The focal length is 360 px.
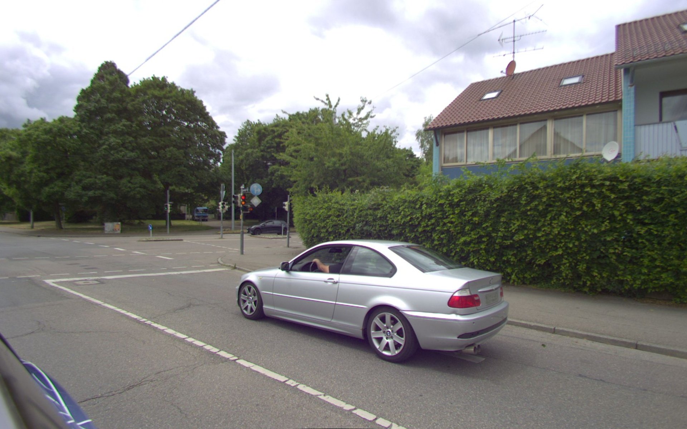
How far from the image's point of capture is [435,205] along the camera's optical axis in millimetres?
9829

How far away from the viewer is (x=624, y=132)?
1155 centimetres

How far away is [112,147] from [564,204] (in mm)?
39363

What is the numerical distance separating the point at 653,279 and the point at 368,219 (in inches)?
295

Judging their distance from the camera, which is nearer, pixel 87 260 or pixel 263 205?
pixel 87 260

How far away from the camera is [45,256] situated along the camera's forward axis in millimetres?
13379

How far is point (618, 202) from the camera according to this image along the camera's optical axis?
23.4 feet

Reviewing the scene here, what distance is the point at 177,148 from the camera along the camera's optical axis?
3802 cm

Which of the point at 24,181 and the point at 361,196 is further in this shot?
the point at 24,181

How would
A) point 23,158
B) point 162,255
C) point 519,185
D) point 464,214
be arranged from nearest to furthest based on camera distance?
point 519,185 < point 464,214 < point 162,255 < point 23,158

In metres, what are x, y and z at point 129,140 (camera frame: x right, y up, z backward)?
(-21.09, 7.16, -36.06)

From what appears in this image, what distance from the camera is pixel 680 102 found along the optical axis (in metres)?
12.2

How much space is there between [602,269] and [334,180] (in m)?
12.6

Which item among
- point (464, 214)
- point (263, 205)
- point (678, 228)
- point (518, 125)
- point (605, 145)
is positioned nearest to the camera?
point (678, 228)

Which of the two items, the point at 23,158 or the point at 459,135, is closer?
the point at 459,135

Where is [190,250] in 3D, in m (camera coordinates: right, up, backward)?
(-7.67, -1.87, -18.58)

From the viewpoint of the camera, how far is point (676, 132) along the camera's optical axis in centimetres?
1069

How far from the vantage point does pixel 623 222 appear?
714 cm

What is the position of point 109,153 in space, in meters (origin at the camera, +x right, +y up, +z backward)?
(-22.48, 5.67, -35.04)

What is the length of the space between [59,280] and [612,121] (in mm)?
17615

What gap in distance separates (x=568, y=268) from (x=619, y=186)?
1897 millimetres

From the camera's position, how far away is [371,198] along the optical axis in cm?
1211

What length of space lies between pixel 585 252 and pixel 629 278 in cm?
91
